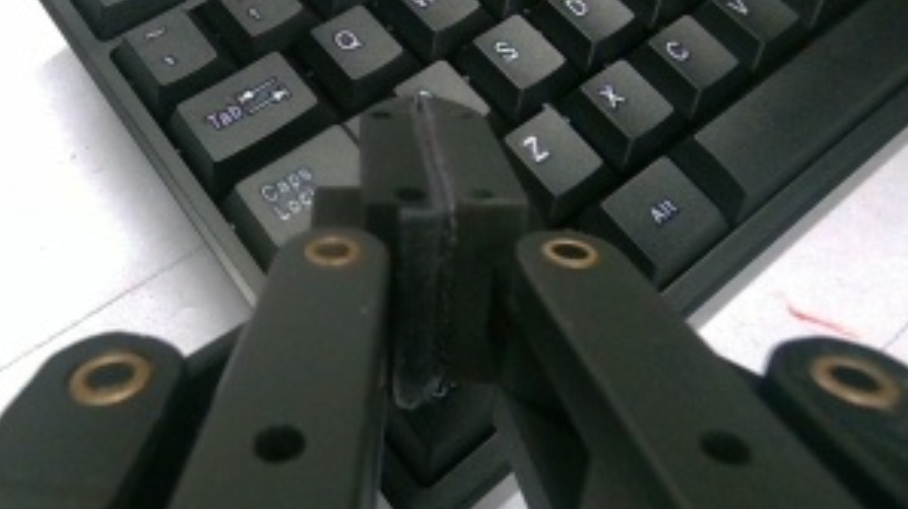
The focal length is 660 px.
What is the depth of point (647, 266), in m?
0.11
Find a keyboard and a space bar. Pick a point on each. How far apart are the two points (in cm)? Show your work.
Keyboard: pixel (699, 16), depth ≈ 13.2 cm
Space bar: pixel (793, 117), depth ≈ 12.2 cm
Difference in the image plane ≈ 2.5 cm
Depth difference = 13.2 − 12.2 = 1.0 cm
Distance = √(difference in the image plane² + depth difference²) = √(2.5² + 1.0²) = 2.7 cm
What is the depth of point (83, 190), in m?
0.13
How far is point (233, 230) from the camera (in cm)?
11.1
